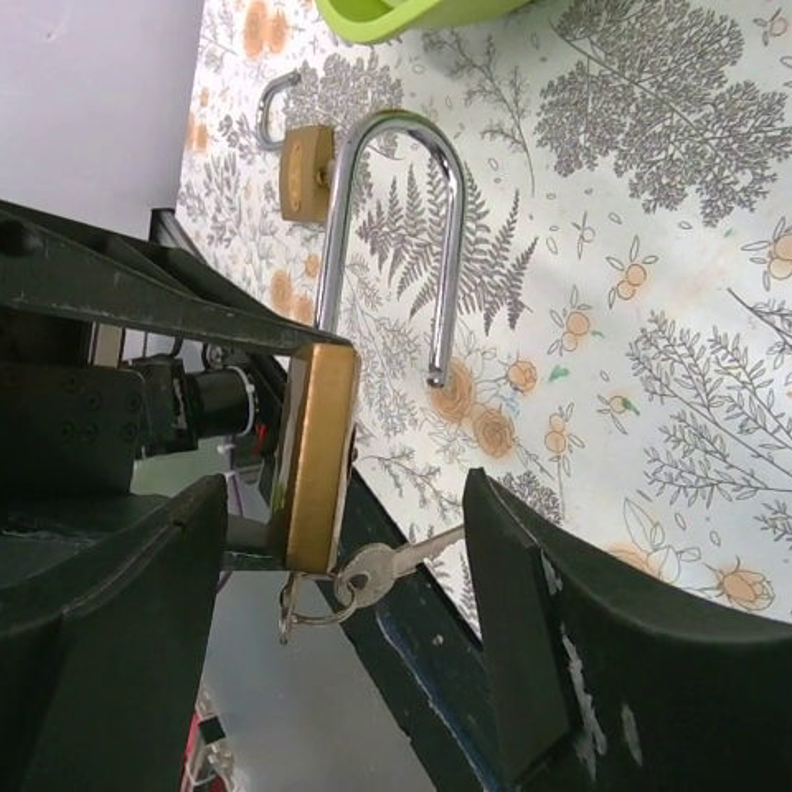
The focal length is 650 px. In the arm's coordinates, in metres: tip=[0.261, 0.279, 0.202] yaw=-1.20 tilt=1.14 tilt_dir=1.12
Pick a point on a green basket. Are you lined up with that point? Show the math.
Green basket: pixel (357, 25)
Spot straight below the gripper: (743, 414)
Error right in the picture: about -0.141 m
Error up in the picture: about 0.169 m
Picture right, in the arm's axes = (cos(yaw), sin(yaw)) = (cos(-1.20), sin(-1.20)) = (0.362, -0.932)
Picture up, in the arm's axes = (-sin(yaw), cos(yaw)) = (0.932, 0.362)
Move = error right * picture right + error up * picture up = -0.141 * (0.362, -0.932) + 0.169 * (0.932, 0.362) = (0.106, 0.193) m
Goal = tip + move = (0.261, 0.279) + (0.106, 0.193) = (0.367, 0.472) m
Distance to move = sqrt(0.106^2 + 0.193^2) = 0.220 m
Lined up (within 0.02 m)? 0.220 >= 0.02, so no
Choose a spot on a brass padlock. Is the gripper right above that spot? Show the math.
Brass padlock: pixel (309, 149)
Spot straight below the gripper: (743, 414)
Error right in the picture: about -0.293 m
Error up in the picture: about 0.151 m
Picture right, in the arm's axes = (cos(yaw), sin(yaw)) = (cos(-1.20), sin(-1.20)) = (0.362, -0.932)
Picture up, in the arm's axes = (-sin(yaw), cos(yaw)) = (0.932, 0.362)
Move = error right * picture right + error up * picture up = -0.293 * (0.362, -0.932) + 0.151 * (0.932, 0.362) = (0.035, 0.328) m
Goal = tip + move = (0.261, 0.279) + (0.035, 0.328) = (0.296, 0.607) m
Distance to move = sqrt(0.035^2 + 0.328^2) = 0.330 m
Lined up (within 0.02 m)? 0.330 >= 0.02, so no
